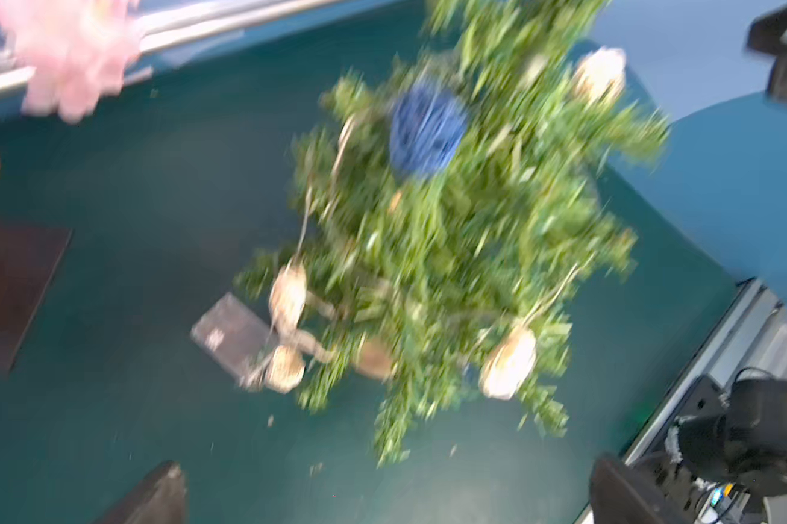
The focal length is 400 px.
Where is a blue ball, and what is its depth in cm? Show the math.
Pixel: (427, 127)
Edges: (392, 115), (458, 144)
Size in pixels = sqrt((458 - 392)**2 + (144 - 115)**2) = 72 px
True size ~ 2.7 cm
Depth = focal length * true size / size in pixels = 400 * 2.7 / 72 = 15.0 cm
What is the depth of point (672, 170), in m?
0.63
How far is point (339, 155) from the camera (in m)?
0.17
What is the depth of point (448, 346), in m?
0.23
